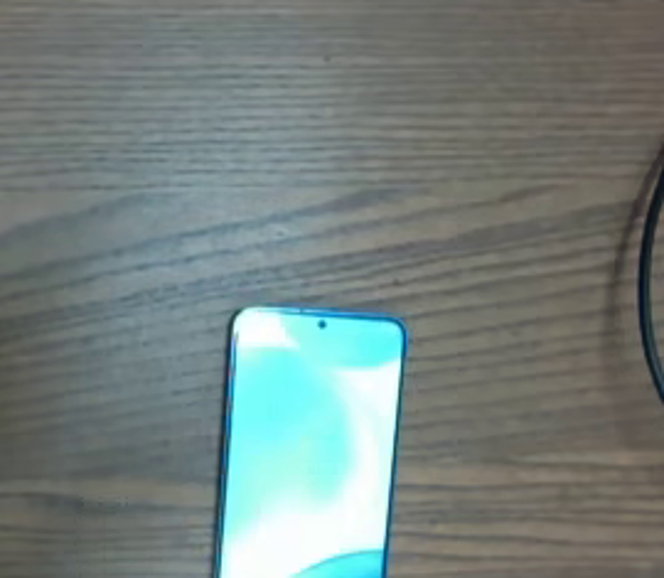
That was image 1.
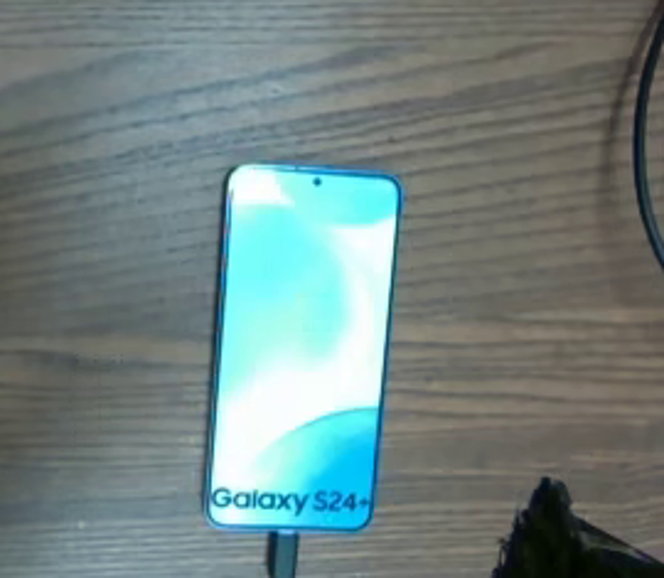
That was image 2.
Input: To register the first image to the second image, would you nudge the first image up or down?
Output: up
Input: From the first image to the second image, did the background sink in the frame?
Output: no
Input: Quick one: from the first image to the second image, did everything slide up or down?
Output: up
